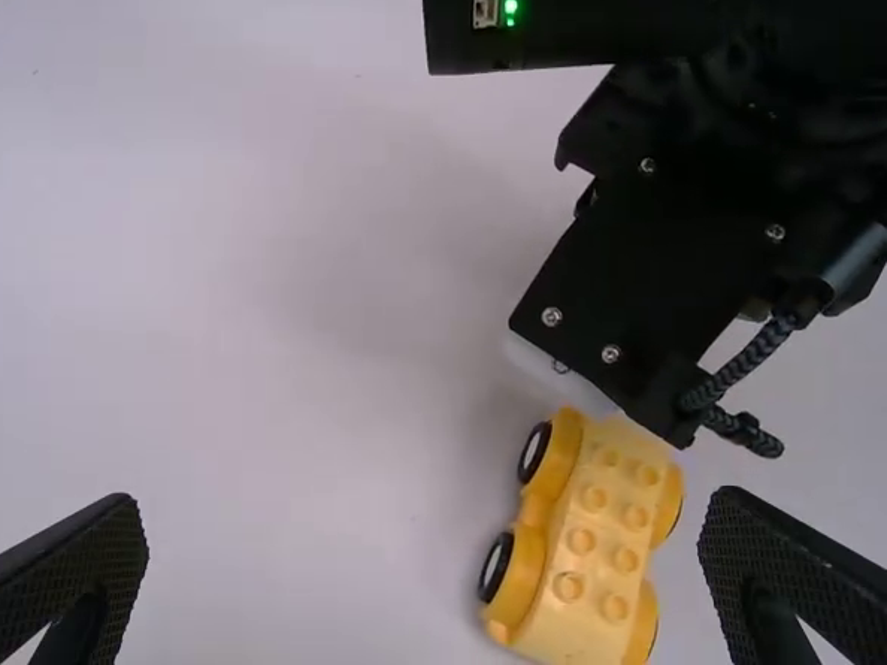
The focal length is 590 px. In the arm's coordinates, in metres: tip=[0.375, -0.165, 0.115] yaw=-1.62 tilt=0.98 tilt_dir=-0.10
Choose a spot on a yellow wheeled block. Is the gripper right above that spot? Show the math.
Yellow wheeled block: pixel (601, 529)
Spot straight below the gripper: (394, 592)
Gap right in the image ~ 0.072 m
Gap up in the image ~ 0.019 m
Image right, in the arm's axes = (cos(yaw), sin(yaw)) = (cos(-1.62), sin(-1.62)) = (-0.049, -0.999)
Image up, in the arm's axes = (-sin(yaw), cos(yaw)) = (0.999, -0.049)
Move = gap right * image right + gap up * image up = 0.072 * (-0.049, -0.999) + 0.019 * (0.999, -0.049) = (0.015, -0.073) m
Goal = tip + move = (0.375, -0.165) + (0.015, -0.073) = (0.390, -0.238) m
Distance to move = sqrt(0.015**2 + (-0.073)**2) = 0.075 m
Lined up (within 0.02 m)? 0.075 >= 0.02, so no
